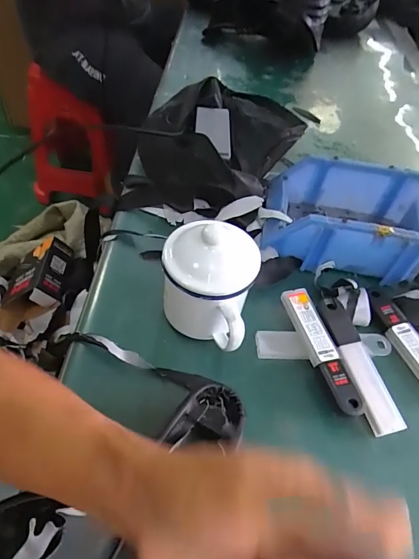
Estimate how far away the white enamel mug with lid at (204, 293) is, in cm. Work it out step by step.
Endpoints: (223, 221), (223, 351)
Real size ≈ 11.7 cm
Size in pixels = 351 - 221 = 130 px
Focal length ≈ 390 px
Distance = focal length · real size / size in pixels = 390 · 11.7 / 130 = 35.1 cm
